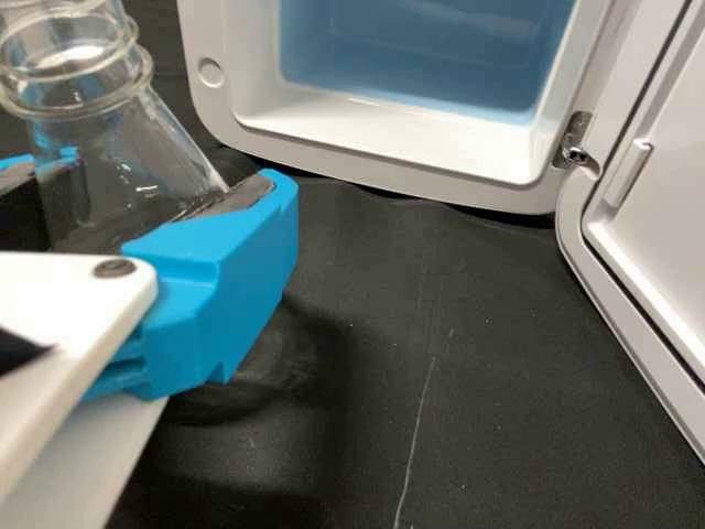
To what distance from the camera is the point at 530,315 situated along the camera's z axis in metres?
0.261

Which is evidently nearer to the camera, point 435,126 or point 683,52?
point 683,52

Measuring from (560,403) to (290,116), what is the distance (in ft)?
0.856

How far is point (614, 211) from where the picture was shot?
25.4 cm

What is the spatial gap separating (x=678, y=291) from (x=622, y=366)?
47 millimetres

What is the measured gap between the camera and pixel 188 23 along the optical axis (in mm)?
300

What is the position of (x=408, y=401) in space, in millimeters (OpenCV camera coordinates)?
(27, 61, 216)

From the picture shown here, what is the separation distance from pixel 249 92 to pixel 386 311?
0.199 meters

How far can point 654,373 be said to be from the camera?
22.4cm

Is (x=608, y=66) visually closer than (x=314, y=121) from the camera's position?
Yes

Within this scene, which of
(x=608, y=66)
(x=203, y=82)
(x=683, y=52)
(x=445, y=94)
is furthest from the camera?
(x=445, y=94)

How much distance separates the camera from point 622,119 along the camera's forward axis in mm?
242

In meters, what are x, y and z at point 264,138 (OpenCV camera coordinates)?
(-0.059, -0.090, 0.340)

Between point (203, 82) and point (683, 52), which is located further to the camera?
point (203, 82)

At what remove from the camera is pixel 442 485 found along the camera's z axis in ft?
0.624

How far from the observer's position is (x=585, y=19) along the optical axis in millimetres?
276

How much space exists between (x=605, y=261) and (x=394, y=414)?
0.143 m

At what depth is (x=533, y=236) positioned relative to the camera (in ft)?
1.026

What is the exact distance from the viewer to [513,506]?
18.6 cm

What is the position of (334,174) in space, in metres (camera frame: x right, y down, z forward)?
(-0.010, -0.065, 0.340)

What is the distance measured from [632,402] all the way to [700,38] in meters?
0.162

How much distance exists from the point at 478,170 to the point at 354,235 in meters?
0.095

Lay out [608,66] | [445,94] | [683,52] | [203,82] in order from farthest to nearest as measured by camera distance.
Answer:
1. [445,94]
2. [203,82]
3. [608,66]
4. [683,52]
